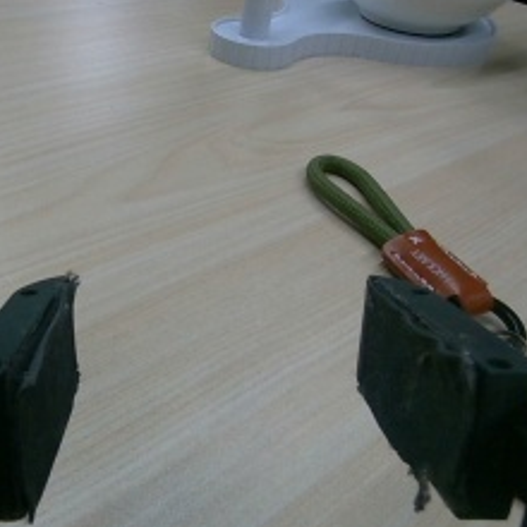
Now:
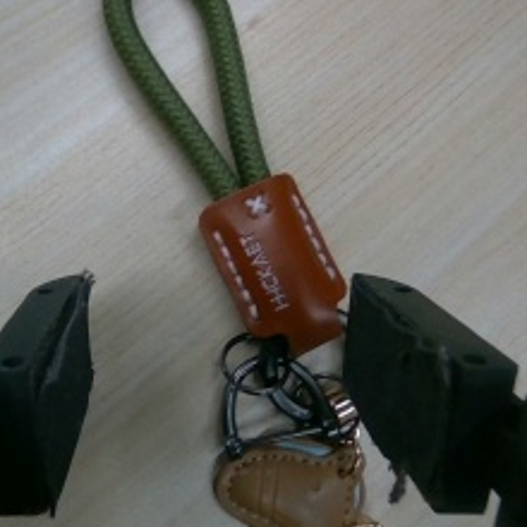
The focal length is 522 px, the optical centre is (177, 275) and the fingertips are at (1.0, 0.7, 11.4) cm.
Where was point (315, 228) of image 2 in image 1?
[455, 256]
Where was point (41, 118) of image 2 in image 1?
[280, 216]
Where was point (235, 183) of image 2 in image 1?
[397, 238]
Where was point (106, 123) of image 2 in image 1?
[314, 221]
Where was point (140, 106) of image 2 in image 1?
[330, 215]
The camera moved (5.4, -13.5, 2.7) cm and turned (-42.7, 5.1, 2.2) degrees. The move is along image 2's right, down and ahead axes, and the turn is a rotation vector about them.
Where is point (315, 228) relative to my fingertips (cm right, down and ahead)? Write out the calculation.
Same point in image 1: (455, 256)
Lens distortion: small
Without the rotation = (455, 256) rotated by (42.7, -5.1, -2.2) degrees = (483, -244)
Parallax in y = -244 - 228 = -472 px
Pixels from centre = -244 - 275 = -519 px
Depth = (focal length * move down - pixels from centre * move ahead) / parallax = (522 * (-13.5) - (-519) * 2.7) / (-472) = (-7047 - (-1401.3)) / (-472) = -5645.7 / (-472) = 12.0 cm
Right of the camera = (x - centre x) * depth / focal length = (315 - 177) * 12.0 / 522 = 3.2 cm
Down from the camera = (y - centre y) * depth / focal length = (228 - 275) * 12.0 / 522 = -1.1 cm
From the fingertips = (right, down, depth) - fingertips = (3.2, -1.1, 12.0) - (1.0, 0.7, 11.4) = (2.2, -1.8, 0.6) cm
Would closing now pinch that exact spot? maybe
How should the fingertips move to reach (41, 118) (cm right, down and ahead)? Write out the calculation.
Same point in image 1: (280, 216)
Lens distortion: small
Without the rotation = (280, 216) rotated by (42.7, -5.1, -2.2) degrees = (256, -328)
Parallax in y = -328 - 118 = -446 px
Pixels from centre = -328 - 275 = -603 px
Depth = (focal length * move down - pixels from centre * move ahead) / parallax = (522 * (-13.5) - (-603) * 2.7) / (-446) = (-7047 - (-1628.1)) / (-446) = -5418.9 / (-446) = 12.1 cm
Right of the camera = (x - centre x) * depth / focal length = (41 - 177) * 12.1 / 522 = -3.2 cm
Down from the camera = (y - centre y) * depth / focal length = (118 - 275) * 12.1 / 522 = -3.6 cm
From the fingertips = (right, down, depth) - fingertips = (-3.2, -3.6, 12.1) - (1.0, 0.7, 11.4) = (-4.2, -4.3, 0.7) cm
Would closing now pinch that exact spot? no
